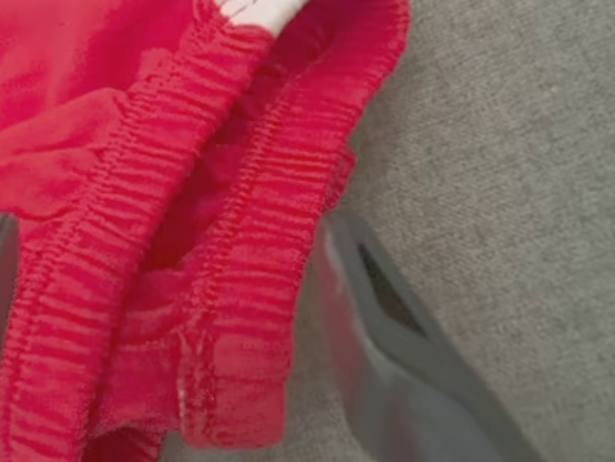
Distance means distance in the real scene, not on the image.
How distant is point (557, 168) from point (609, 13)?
0.03 m

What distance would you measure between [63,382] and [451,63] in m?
0.09

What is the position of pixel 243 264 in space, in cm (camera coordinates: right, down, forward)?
(-1.1, 0.6, 12.5)

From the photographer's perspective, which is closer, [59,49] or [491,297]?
[491,297]

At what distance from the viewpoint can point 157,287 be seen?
5.05 inches

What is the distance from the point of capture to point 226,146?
0.14 meters

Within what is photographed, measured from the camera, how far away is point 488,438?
0.07 meters

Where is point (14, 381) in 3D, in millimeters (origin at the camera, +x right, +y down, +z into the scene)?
(-48, 25, 122)

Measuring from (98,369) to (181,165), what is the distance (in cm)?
3.7

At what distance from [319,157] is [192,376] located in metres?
0.04

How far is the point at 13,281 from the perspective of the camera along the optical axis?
9.7 cm

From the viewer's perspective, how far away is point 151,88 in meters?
0.13

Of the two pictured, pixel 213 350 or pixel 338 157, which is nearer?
pixel 213 350

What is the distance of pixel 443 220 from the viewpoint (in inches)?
5.62

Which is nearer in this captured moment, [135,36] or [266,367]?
[266,367]

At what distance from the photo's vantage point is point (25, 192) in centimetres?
13.9

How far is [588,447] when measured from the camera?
0.12 meters

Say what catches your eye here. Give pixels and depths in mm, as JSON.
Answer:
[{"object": "bunched waistband", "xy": [192, 217], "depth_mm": 133}]
